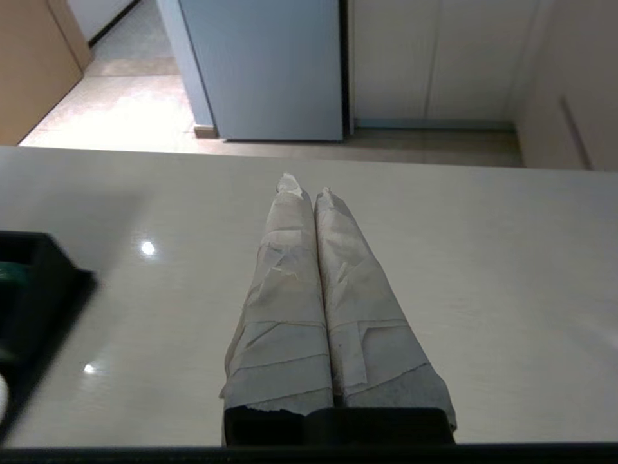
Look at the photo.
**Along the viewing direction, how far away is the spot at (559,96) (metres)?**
Approx. 1.3 meters.

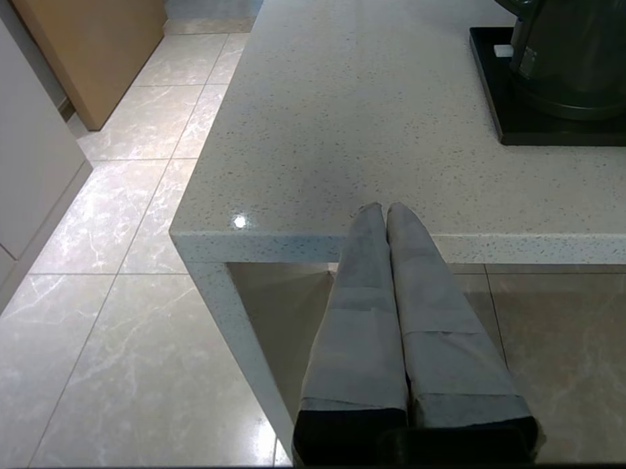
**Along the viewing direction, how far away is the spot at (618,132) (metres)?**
Approx. 0.4 meters.

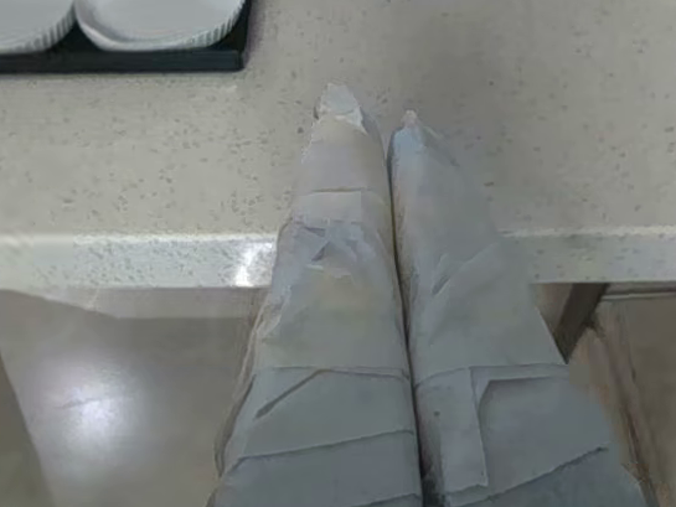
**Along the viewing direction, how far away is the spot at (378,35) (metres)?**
Approx. 0.5 meters.

